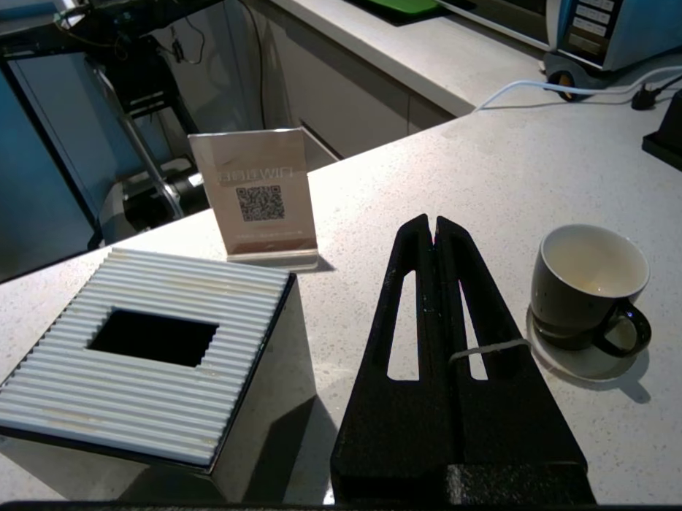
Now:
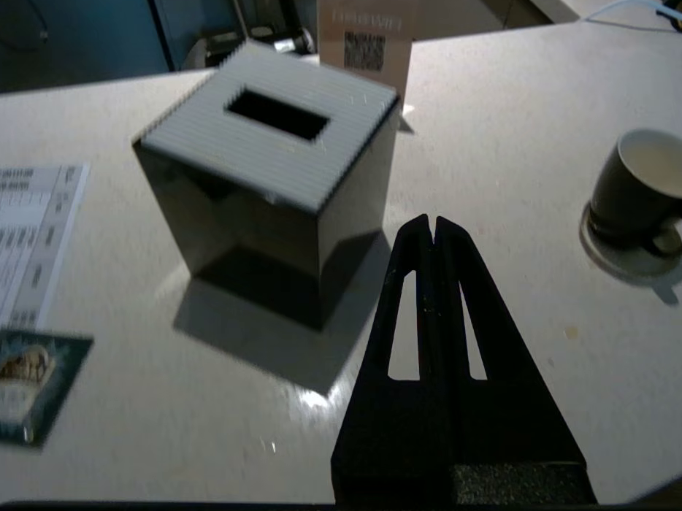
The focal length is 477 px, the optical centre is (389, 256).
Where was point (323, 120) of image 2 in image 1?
[211, 328]
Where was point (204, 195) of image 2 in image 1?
[74, 459]
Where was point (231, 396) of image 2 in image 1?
out of view
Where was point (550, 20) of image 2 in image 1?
[448, 112]
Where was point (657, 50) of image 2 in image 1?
[554, 125]
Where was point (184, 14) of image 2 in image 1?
[94, 164]
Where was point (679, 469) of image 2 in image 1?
out of view
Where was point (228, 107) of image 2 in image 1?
[95, 338]
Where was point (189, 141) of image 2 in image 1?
[43, 402]
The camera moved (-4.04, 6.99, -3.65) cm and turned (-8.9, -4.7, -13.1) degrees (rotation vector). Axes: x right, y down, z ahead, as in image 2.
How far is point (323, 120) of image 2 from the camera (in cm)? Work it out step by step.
Same point in image 1: (211, 328)
Lens distortion: small
Corrected for the turn = (211, 328) rotated by (8.9, 4.7, 13.1) degrees = (252, 217)
Parallax in y = 217 - 120 = 97 px
Pixels from centre = 217 - 256 = -39 px
Depth = (focal length * move down - pixels from centre * move ahead) / parallax = (477 * 6.99 - (-39) * (-3.65)) / 97 = (3334.23 - 142.35) / 97 = 3191.88 / 97 = 32.9 cm
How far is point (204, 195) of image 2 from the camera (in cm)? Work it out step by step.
Same point in image 1: (74, 459)
Lens distortion: small
Corrected for the turn = (74, 459) rotated by (8.9, 4.7, 13.1) degrees = (112, 305)
Parallax in y = 305 - 195 = 110 px
Pixels from centre = 305 - 256 = 49 px
Depth = (focal length * move down - pixels from centre * move ahead) / parallax = (477 * 6.99 - 49 * (-3.65)) / 110 = (3334.23 - (-178.85)) / 110 = 3513.08 / 110 = 31.9 cm
